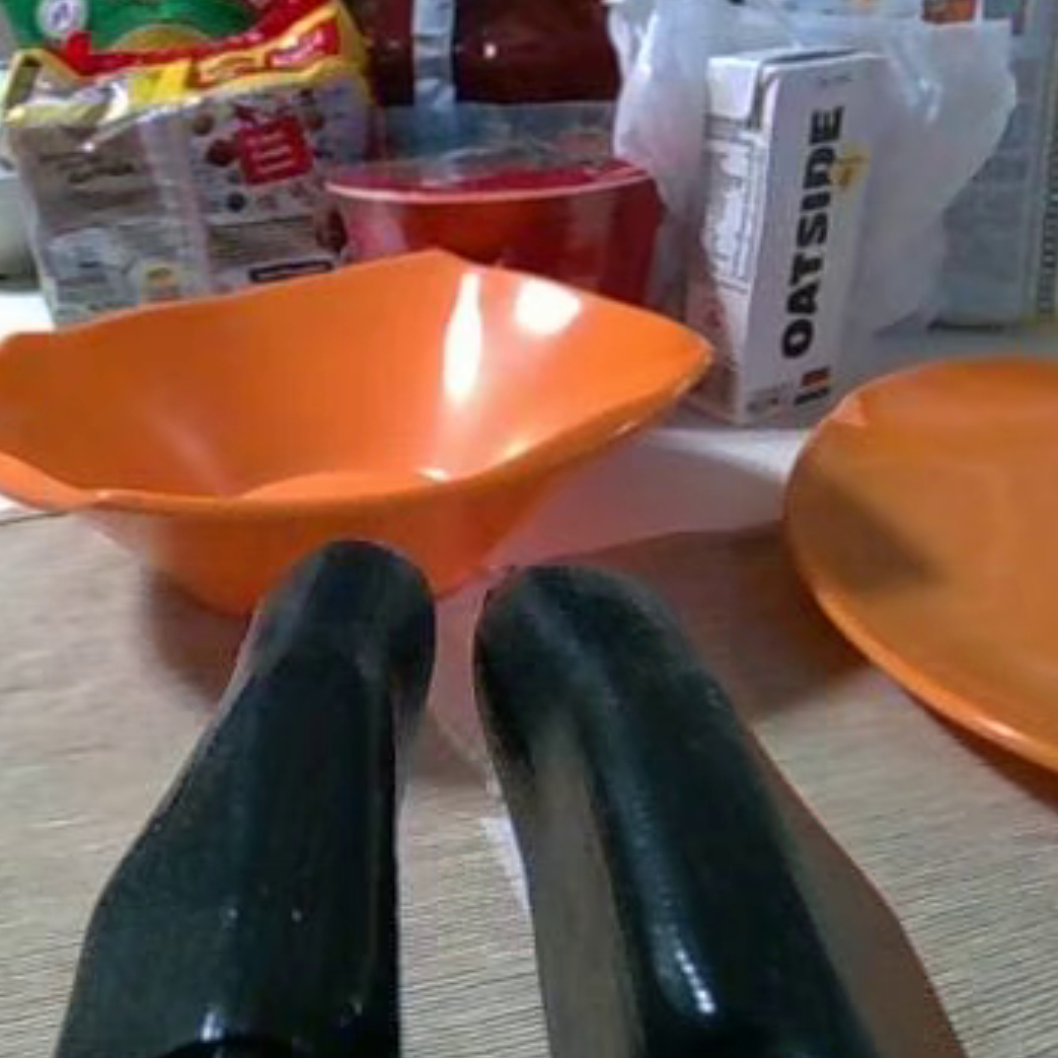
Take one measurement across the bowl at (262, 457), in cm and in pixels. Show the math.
Real span ≈ 15.9 cm
Edges: (22, 507), (706, 366)
Span in the image = sqrt((706 - 22)^2 + (507 - 366)^2) = 698 px
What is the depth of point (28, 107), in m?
0.48
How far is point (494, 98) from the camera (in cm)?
51.7
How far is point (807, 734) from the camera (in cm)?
25.5
